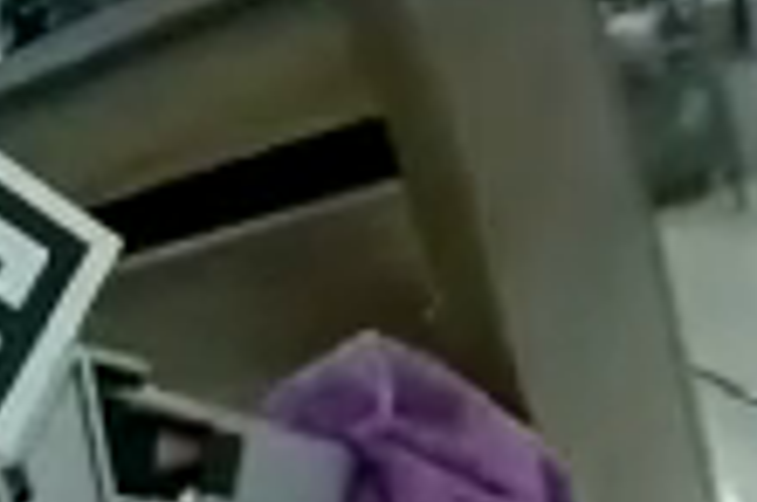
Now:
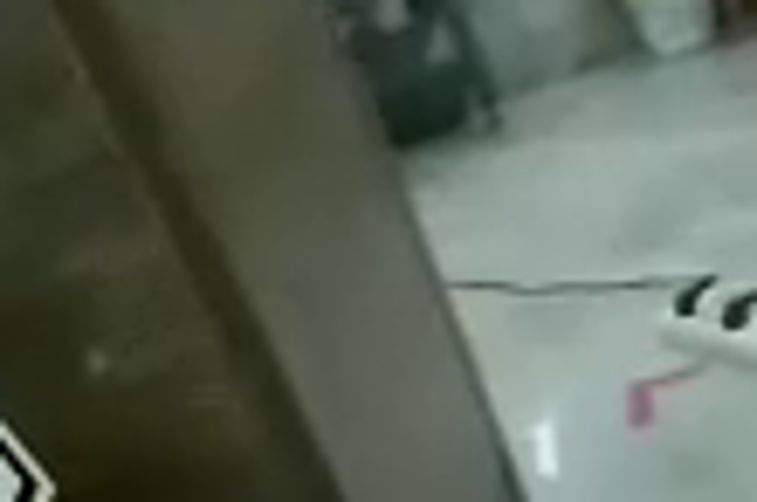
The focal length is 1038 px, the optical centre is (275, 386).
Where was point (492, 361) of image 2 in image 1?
[724, 470]
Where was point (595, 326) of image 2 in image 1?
out of view
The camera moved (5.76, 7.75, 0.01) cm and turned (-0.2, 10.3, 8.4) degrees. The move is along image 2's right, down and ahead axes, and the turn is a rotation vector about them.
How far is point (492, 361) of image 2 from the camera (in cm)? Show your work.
Same point in image 1: (724, 470)
Lens distortion: too large to triangulate
Depth by eye ≈ 147.0 cm
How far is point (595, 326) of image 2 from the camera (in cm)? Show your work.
Same point in image 1: out of view, so can't triangulate
Depth by eye ≈ 142.0 cm
